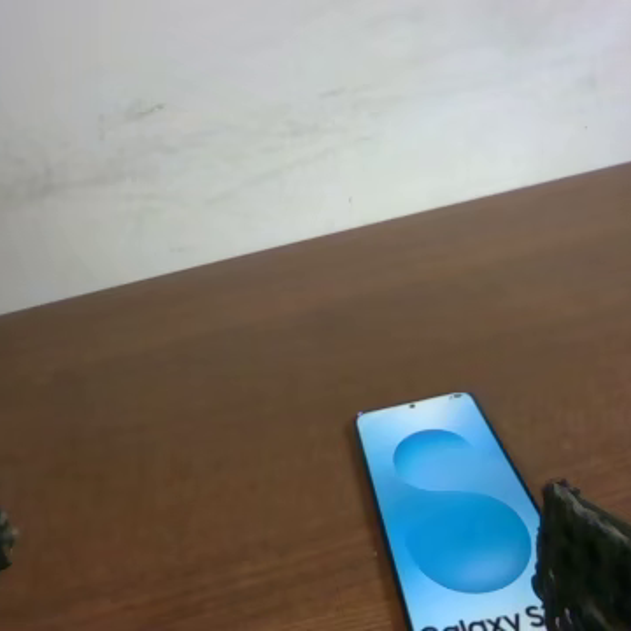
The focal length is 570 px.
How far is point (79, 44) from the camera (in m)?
0.515
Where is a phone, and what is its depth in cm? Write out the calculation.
Position in the image: (460, 514)
Opposite edges: (386, 537), (532, 499)
Span in pixels = √((532 − 386)² + (537 − 499)²) = 151 px
Real span ≈ 7.4 cm
Depth = focal length × real span / span in pixels = 570 × 7.4 / 151 = 27.9 cm
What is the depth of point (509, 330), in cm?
41.2
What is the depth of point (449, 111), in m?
0.582
